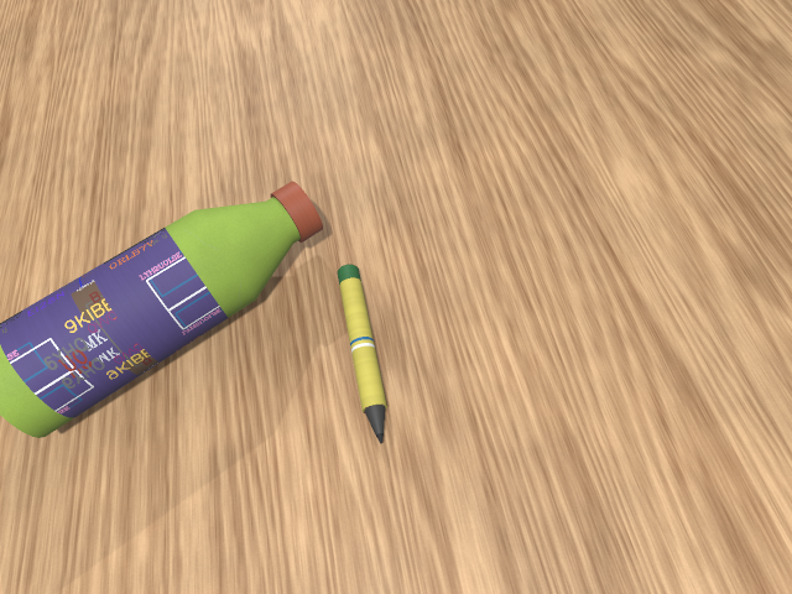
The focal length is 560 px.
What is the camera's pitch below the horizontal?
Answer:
59°
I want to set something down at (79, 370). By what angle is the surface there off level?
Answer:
60°
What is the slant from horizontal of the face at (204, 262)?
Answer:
36°
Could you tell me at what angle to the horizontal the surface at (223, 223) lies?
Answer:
24°
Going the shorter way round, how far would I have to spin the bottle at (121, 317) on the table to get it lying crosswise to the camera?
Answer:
37°
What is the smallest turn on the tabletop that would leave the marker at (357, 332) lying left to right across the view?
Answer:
78°
